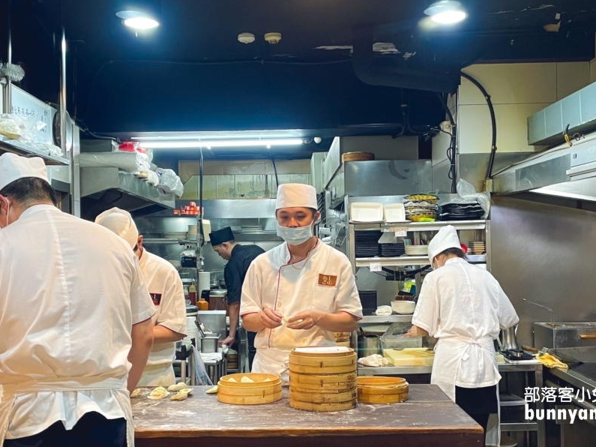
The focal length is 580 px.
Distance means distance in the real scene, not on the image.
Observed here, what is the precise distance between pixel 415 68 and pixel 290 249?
2.34 m

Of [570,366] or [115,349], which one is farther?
[570,366]

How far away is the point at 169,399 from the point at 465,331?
2.04 metres

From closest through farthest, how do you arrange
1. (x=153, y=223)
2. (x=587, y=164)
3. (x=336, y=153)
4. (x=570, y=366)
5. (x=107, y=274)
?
(x=107, y=274)
(x=587, y=164)
(x=570, y=366)
(x=336, y=153)
(x=153, y=223)

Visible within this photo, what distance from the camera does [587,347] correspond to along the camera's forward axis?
417 centimetres

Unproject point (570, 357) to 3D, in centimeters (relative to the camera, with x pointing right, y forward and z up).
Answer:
(193, 410, -95)

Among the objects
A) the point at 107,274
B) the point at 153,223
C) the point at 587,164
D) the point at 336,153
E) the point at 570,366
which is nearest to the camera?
the point at 107,274

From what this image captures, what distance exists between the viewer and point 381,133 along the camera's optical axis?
5.25 m

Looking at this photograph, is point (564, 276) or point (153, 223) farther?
point (153, 223)

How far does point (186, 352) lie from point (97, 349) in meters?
1.91

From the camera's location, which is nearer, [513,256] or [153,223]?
[513,256]

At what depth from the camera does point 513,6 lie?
4041 mm

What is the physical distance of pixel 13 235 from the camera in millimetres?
1722

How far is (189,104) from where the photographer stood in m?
5.01

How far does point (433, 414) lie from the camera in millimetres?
2049

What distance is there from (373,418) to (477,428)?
342 mm

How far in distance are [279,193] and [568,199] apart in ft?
8.82

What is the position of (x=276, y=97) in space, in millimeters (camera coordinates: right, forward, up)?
(-188, 5010, 1082)

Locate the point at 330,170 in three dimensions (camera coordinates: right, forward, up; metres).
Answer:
(0.34, 6.10, 0.56)

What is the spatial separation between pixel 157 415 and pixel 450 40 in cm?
370

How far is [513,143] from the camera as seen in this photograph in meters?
4.63

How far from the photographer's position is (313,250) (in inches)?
114

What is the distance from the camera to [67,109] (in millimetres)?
4675
